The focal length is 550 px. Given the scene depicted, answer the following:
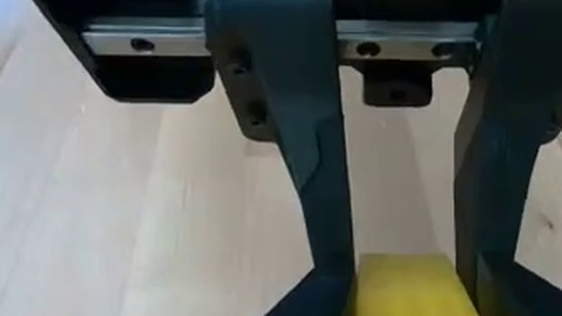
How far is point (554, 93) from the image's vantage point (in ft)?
0.375

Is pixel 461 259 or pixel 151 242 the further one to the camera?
pixel 151 242

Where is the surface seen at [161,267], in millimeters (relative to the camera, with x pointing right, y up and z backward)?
(-50, -46, -236)

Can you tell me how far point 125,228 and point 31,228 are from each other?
0.127 feet

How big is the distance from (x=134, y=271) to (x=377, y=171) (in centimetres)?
12.7

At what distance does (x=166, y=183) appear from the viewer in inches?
10.60

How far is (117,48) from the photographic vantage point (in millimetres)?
155

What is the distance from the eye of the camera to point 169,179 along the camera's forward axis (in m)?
0.271

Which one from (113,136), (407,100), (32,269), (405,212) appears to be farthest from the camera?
(113,136)

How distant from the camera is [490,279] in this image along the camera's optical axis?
0.283 feet

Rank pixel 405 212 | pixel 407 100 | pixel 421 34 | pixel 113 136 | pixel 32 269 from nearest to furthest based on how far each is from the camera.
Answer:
1. pixel 421 34
2. pixel 407 100
3. pixel 32 269
4. pixel 405 212
5. pixel 113 136

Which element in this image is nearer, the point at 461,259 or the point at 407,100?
the point at 461,259

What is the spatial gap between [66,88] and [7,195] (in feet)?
0.252

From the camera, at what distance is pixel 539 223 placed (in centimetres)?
26.2

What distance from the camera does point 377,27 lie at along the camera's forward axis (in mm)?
140

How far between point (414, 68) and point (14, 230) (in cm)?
18.6

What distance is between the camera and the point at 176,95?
17.4cm

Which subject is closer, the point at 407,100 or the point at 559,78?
the point at 559,78

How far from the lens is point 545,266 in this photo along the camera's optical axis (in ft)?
0.798

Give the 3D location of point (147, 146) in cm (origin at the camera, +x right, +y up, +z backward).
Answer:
(-6.6, 0.5, -28.6)

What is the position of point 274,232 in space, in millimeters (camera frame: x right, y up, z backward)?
(-2, -34, -251)

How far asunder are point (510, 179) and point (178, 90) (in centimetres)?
10.3

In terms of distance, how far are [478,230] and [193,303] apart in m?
0.144
